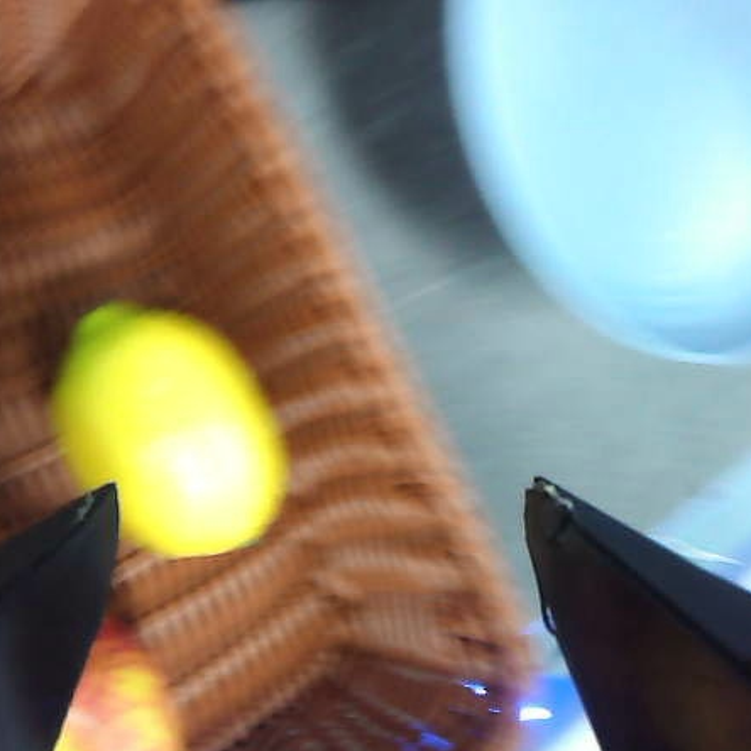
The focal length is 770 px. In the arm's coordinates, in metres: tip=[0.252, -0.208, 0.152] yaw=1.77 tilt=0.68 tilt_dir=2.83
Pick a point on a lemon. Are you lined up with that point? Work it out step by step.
Lemon: pixel (164, 416)
Where the gripper would land if lowered vertically: (213, 512)
Gap right in the picture ~ -0.014 m
Gap up in the picture ~ 0.025 m
Picture right, in the arm's axes = (cos(yaw), sin(yaw)) = (cos(1.77), sin(1.77)) = (-0.198, 0.980)
Picture up, in the arm's axes = (-sin(yaw), cos(yaw)) = (-0.980, -0.198)
Move = gap right * picture right + gap up * picture up = -0.014 * (-0.198, 0.980) + 0.025 * (-0.980, -0.198) = (-0.022, -0.019) m
New position = tip + move = (0.252, -0.208) + (-0.022, -0.019) = (0.230, -0.227) m
Distance to move = sqrt((-0.022)**2 + (-0.019)**2) = 0.029 m
Lined up (within 0.02 m)? 0.029 >= 0.02, so no
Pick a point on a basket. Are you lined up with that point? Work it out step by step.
Basket: pixel (119, 164)
Where the gripper would land if lowered vertically: (213, 512)
Gap right in the picture ~ -0.025 m
Gap up in the picture ~ 0.117 m
Picture right, in the arm's axes = (cos(yaw), sin(yaw)) = (cos(1.77), sin(1.77)) = (-0.198, 0.980)
Picture up, in the arm's axes = (-sin(yaw), cos(yaw)) = (-0.980, -0.198)
Move = gap right * picture right + gap up * picture up = -0.025 * (-0.198, 0.980) + 0.117 * (-0.980, -0.198) = (-0.110, -0.048) m
New position = tip + move = (0.252, -0.208) + (-0.110, -0.048) = (0.142, -0.256) m
Distance to move = sqrt((-0.110)**2 + (-0.048)**2) = 0.120 m
Lined up (within 0.02 m)? 0.120 >= 0.02, so no
